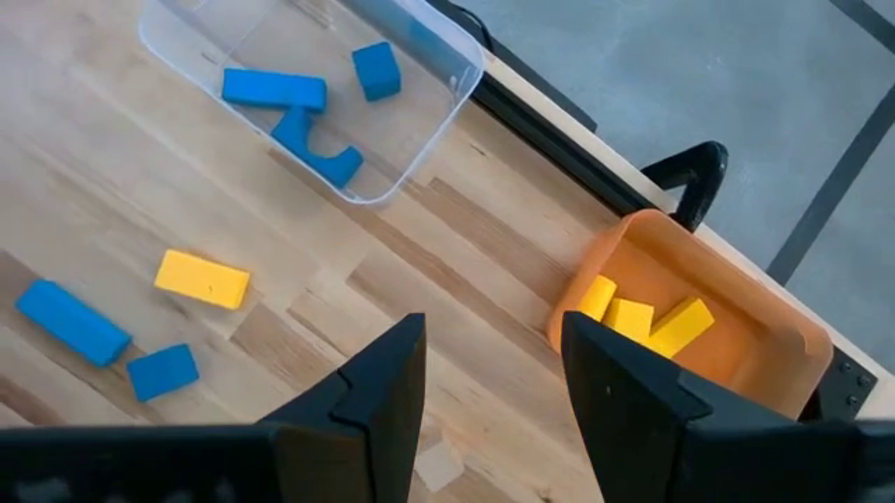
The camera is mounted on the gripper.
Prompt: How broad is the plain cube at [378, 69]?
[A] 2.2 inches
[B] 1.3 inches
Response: B

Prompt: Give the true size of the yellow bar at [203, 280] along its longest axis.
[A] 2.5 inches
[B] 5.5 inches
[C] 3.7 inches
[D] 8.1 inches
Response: A

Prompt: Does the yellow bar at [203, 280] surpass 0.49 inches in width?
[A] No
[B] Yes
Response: B

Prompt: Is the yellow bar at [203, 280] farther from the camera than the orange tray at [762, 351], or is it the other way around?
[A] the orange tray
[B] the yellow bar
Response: A

